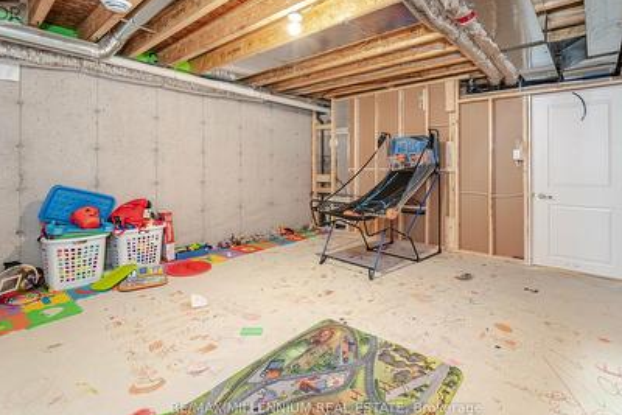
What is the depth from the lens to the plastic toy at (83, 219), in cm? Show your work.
Edges: (70, 217), (100, 217)
Physical size across the view ≈ 30.4 cm
Apparent size = 100 − 70 = 30 px
Focal length ≈ 320 px
Distance from the camera = focal length × physical size ÷ apparent size = 320 × 30.4 ÷ 30 = 324.3 cm
